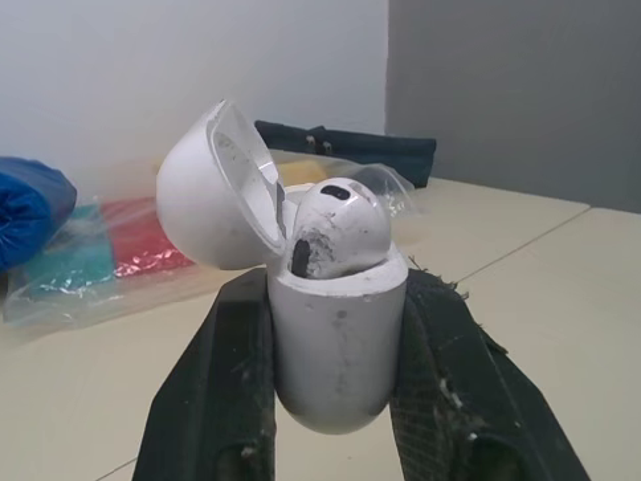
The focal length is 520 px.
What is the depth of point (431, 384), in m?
0.064
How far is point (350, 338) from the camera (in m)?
0.071
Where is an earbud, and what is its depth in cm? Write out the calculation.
Pixel: (341, 239)
Edges: (340, 178), (340, 276)
Size in pixels = 276 - 178 = 98 px
Physical size: about 1.4 cm
Depth = focal length * physical size / size in pixels = 520 * 1.4 / 98 = 7.4 cm
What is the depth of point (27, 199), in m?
0.386
